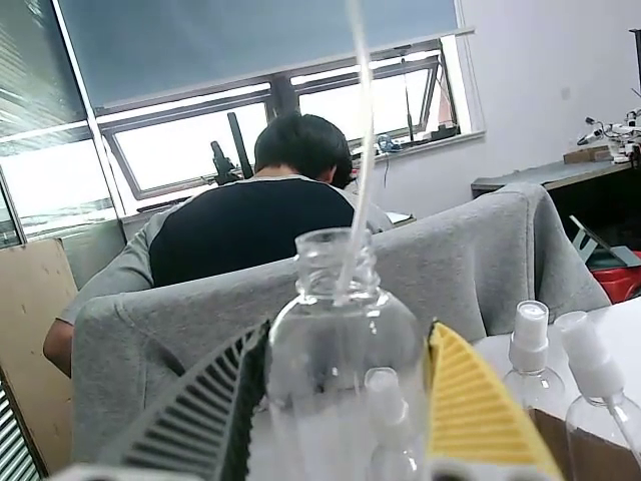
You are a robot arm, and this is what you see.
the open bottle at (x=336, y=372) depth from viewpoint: 0.11 m.
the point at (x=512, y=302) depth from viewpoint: 0.47 m.
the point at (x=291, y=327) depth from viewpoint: 0.11 m.
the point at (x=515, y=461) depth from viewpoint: 0.08 m.
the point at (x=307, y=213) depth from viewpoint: 0.63 m.
